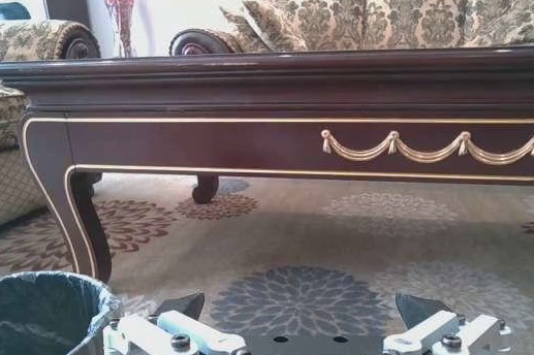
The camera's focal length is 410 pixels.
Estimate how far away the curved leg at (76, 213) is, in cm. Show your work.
Physical span: about 36.7 cm
Edges: (36, 121), (106, 280)
Span in pixels = sqrt((106 - 36)^2 + (280 - 121)^2) = 174 px
Distance from the camera = focal length * physical span / span in pixels = 410 * 36.7 / 174 = 86.5 cm
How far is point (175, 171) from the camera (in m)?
0.764
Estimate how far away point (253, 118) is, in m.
0.696
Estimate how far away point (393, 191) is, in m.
1.647
